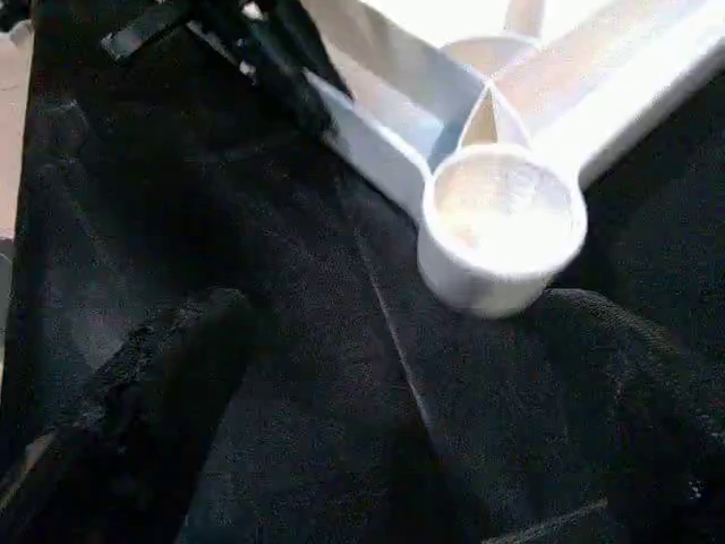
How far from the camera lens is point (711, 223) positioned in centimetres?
20.0

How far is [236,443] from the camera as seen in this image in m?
0.160

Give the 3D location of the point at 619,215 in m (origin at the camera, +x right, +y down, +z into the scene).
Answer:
(0.118, -0.028, 0.203)

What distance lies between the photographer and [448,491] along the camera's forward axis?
6.00 inches

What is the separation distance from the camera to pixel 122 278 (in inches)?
7.39

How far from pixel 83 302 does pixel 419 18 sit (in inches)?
8.92

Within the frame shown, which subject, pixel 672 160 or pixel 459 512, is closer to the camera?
pixel 459 512

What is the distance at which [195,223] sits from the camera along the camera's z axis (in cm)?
20.3

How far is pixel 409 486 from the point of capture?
15.3 centimetres

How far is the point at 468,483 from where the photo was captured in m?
0.153

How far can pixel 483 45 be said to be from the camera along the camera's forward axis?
0.758 feet

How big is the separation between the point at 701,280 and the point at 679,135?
0.086 metres

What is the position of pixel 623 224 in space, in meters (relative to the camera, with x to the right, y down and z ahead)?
(0.119, -0.023, 0.201)

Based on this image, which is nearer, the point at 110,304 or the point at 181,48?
the point at 110,304

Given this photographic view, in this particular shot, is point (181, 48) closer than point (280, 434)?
No

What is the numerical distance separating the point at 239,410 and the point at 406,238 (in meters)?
0.101

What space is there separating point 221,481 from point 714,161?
266 millimetres
